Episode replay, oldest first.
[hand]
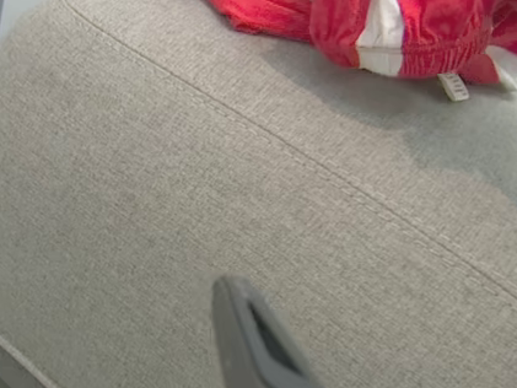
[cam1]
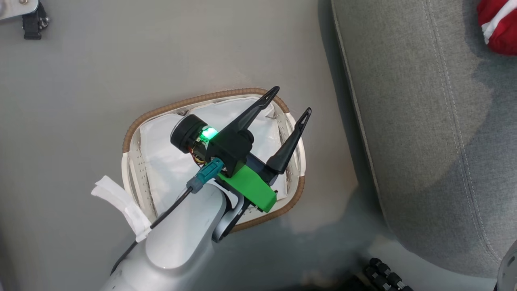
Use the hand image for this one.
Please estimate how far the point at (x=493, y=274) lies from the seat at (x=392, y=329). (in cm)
About 5 centimetres

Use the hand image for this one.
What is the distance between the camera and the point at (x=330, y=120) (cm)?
About 32 centimetres

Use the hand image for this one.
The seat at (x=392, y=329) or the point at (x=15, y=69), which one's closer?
The seat at (x=392, y=329)

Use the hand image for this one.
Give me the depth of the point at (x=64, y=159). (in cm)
About 32 centimetres

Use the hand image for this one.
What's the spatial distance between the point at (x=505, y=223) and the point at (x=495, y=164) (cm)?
About 4 centimetres

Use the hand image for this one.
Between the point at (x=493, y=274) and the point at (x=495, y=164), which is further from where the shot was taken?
The point at (x=495, y=164)

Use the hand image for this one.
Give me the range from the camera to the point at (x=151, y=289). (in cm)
About 32 centimetres

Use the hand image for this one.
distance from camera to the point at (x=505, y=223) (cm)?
About 31 centimetres

